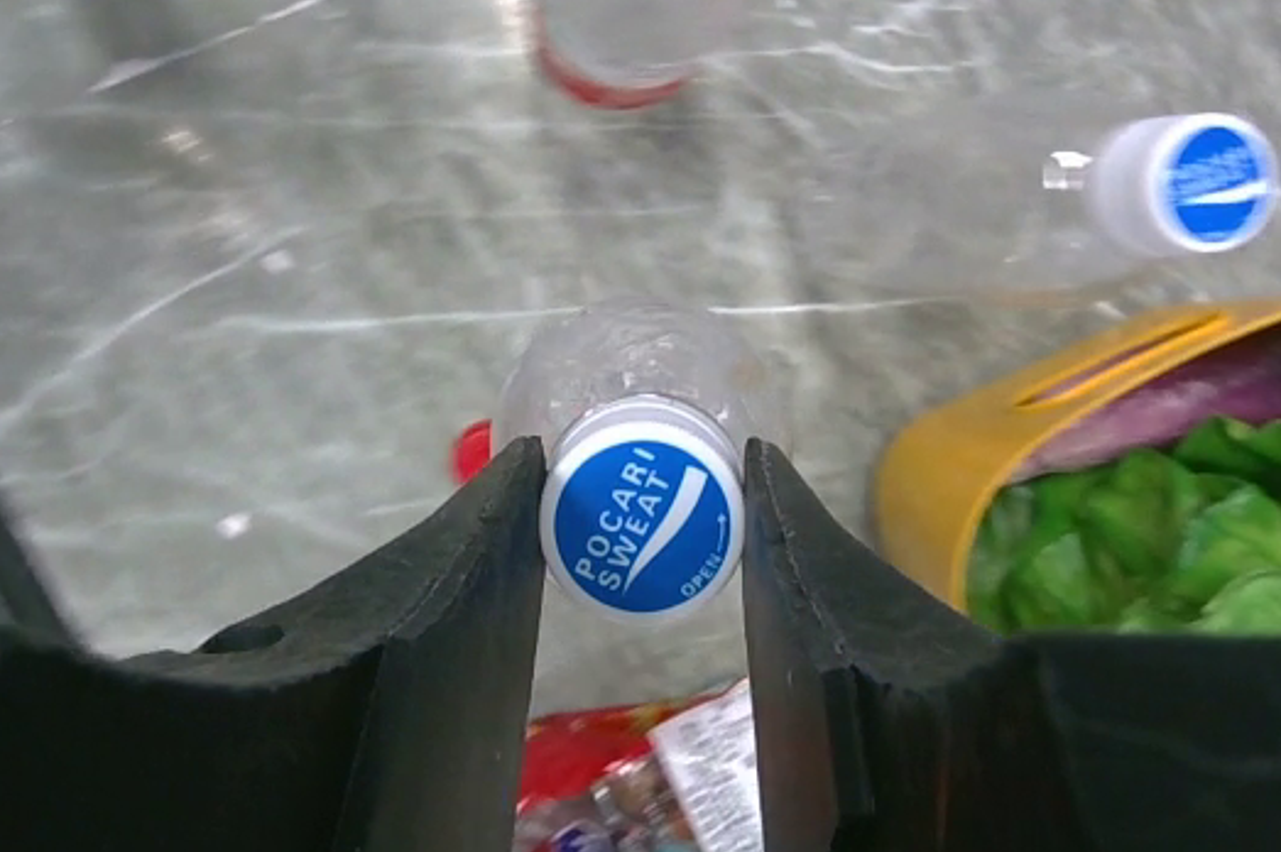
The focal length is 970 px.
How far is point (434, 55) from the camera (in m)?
0.374
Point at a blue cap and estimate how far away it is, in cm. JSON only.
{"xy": [640, 510], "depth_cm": 13.0}
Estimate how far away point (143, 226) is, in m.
0.364
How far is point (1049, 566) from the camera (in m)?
0.342
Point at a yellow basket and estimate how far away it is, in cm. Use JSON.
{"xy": [949, 461], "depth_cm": 34.5}
